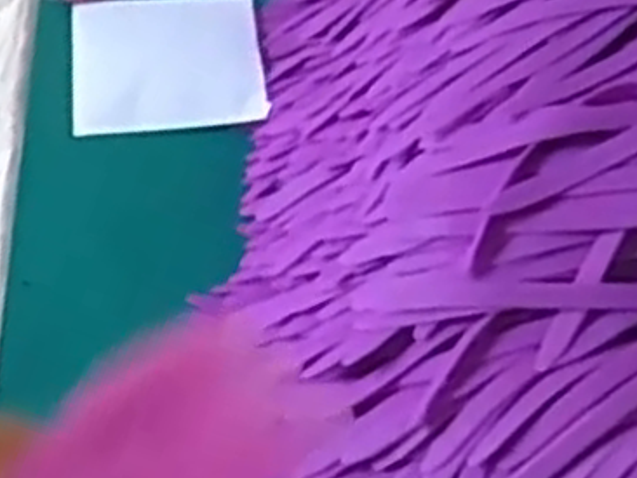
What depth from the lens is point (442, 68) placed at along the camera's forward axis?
73.9 cm

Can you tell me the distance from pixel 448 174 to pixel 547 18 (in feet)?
0.339

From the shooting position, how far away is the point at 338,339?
27.41 inches

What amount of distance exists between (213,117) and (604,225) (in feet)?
1.027

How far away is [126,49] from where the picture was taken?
0.925m

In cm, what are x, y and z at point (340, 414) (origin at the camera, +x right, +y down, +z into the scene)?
(1.1, 9.2, 67.9)

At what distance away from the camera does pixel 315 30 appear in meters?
0.903

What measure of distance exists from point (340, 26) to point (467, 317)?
0.973ft

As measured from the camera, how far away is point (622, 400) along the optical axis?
2.082ft

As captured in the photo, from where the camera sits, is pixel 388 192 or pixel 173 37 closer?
pixel 388 192

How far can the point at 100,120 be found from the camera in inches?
33.76

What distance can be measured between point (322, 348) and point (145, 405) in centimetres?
45.5

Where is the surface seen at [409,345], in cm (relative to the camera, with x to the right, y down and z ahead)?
(4.6, 5.4, 67.2)

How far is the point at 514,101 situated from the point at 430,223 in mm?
76

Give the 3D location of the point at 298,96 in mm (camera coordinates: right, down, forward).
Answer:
(-14, -95, 859)

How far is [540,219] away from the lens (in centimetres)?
65.5

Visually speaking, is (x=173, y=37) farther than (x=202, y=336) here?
Yes

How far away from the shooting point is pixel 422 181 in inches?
27.50

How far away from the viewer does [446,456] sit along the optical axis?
659mm

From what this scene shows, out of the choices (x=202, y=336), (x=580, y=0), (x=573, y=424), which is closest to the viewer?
(x=202, y=336)

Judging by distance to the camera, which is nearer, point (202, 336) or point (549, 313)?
point (202, 336)

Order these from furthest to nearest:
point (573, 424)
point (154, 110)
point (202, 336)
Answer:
point (154, 110), point (573, 424), point (202, 336)

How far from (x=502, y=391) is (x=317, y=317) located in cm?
11.3
